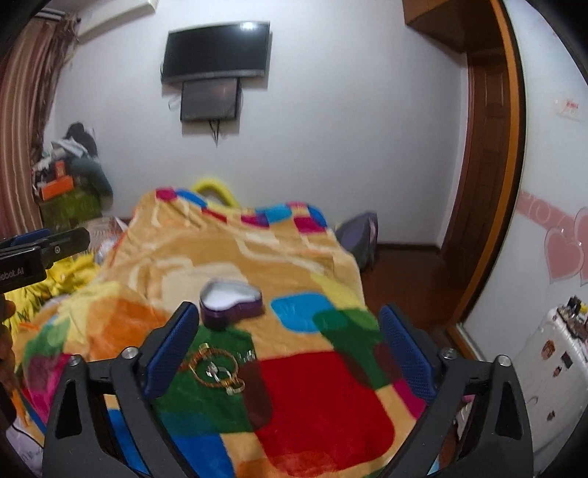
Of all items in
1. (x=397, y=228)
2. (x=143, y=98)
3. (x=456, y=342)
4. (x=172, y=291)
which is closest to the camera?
(x=172, y=291)

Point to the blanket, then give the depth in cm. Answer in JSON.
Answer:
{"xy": [320, 397], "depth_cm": 21.2}

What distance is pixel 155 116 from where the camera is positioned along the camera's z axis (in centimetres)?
124.3

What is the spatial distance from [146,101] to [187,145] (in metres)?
0.519

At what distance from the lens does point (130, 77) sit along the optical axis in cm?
105.3

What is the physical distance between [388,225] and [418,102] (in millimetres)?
1085

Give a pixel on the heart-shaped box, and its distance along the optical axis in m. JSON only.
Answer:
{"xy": [232, 303], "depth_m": 0.313}

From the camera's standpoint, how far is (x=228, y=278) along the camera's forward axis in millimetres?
437

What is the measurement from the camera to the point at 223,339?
0.948 feet

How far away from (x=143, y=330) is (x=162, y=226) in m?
0.505

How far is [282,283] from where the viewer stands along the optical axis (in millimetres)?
429

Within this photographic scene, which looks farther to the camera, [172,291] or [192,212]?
[192,212]

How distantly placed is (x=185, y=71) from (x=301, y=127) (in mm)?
906

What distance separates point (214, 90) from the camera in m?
1.163

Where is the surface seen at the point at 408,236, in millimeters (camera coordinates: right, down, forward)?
(1106, -61, 1851)

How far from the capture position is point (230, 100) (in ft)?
3.973

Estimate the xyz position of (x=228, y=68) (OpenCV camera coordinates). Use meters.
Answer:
(-0.374, -1.118, 1.104)

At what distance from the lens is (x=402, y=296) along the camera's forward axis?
1.332 m

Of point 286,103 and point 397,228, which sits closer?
point 286,103
